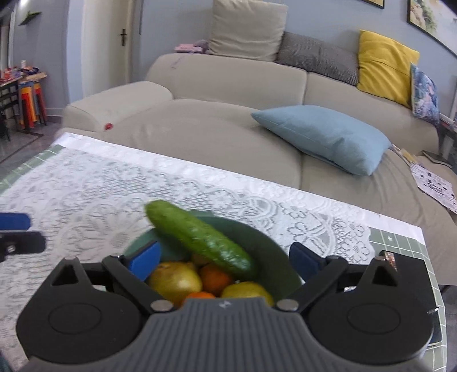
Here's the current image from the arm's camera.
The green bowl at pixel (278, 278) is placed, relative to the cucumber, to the right in this shot.
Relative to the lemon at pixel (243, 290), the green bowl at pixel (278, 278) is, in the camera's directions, 4.3 cm to the right, 0.6 cm up and 1.6 cm forward.
